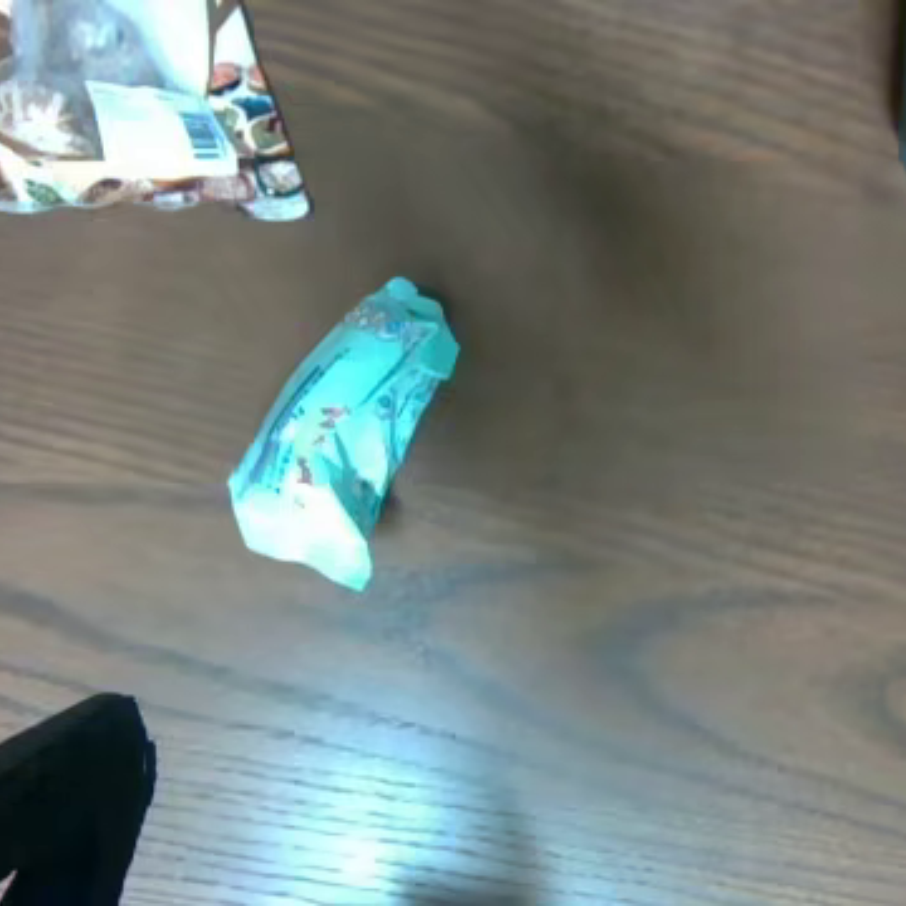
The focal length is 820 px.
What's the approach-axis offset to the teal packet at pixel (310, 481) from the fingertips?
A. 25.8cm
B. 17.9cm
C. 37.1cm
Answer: B.
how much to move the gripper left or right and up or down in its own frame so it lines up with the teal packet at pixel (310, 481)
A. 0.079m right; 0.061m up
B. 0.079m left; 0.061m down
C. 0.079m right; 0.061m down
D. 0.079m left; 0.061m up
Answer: B.
